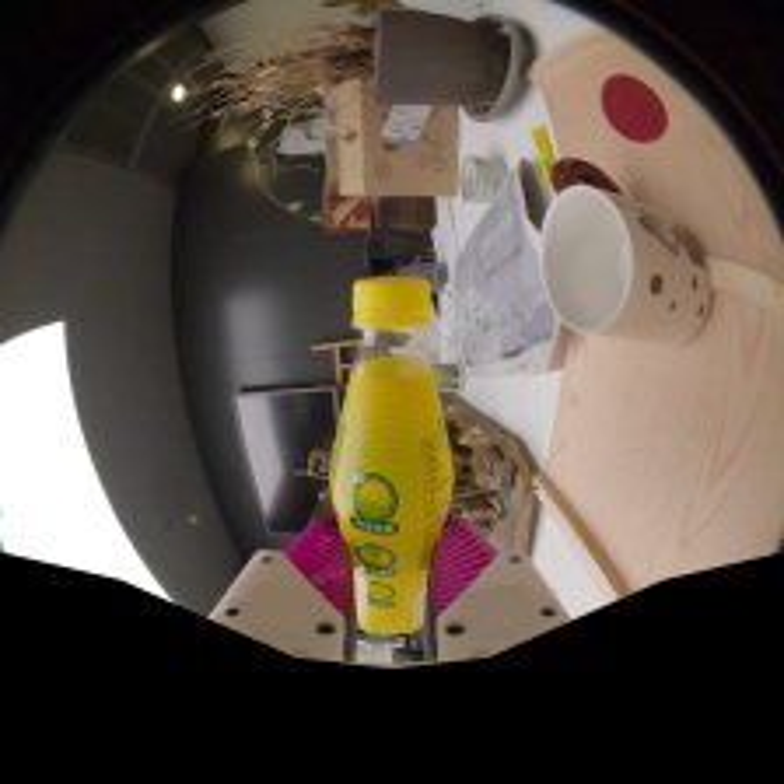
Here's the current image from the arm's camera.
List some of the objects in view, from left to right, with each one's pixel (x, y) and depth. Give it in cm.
- cardboard box: [369, 162], 52.7 cm
- clear glass jar: [481, 176], 35.2 cm
- brown round object: [565, 173], 14.0 cm

